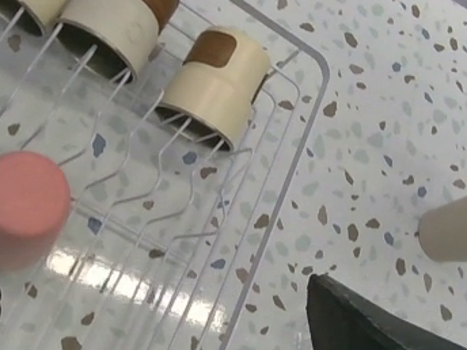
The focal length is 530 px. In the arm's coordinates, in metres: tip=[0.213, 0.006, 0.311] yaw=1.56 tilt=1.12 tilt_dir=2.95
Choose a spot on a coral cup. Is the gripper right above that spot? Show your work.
Coral cup: pixel (12, 212)
Spot straight below the gripper: (32, 313)
Gap right in the picture ≈ -0.030 m
Gap up in the picture ≈ 0.053 m
Picture right, in the arm's axes = (cos(yaw), sin(yaw)) = (cos(1.56), sin(1.56)) = (0.011, 1.000)
Picture up, in the arm's axes = (-sin(yaw), cos(yaw)) = (-1.000, 0.011)
Move = gap right * picture right + gap up * picture up = -0.030 * (0.011, 1.000) + 0.053 * (-1.000, 0.011) = (-0.053, -0.029) m
Goal = tip + move = (0.213, 0.006) + (-0.053, -0.029) = (0.160, -0.023) m
Length of the move = sqrt((-0.053)^2 + (-0.029)^2) = 0.060 m
Lined up (within 0.02 m)? 0.060 >= 0.02, so no
